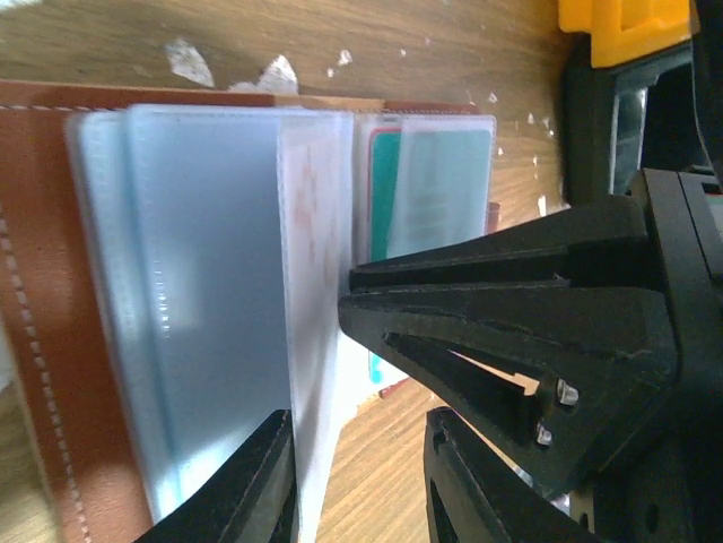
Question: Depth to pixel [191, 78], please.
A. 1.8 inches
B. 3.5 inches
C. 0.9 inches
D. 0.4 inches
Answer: B.

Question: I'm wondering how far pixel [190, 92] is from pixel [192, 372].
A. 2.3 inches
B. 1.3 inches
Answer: A.

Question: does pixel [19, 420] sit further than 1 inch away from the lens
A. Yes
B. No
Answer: A.

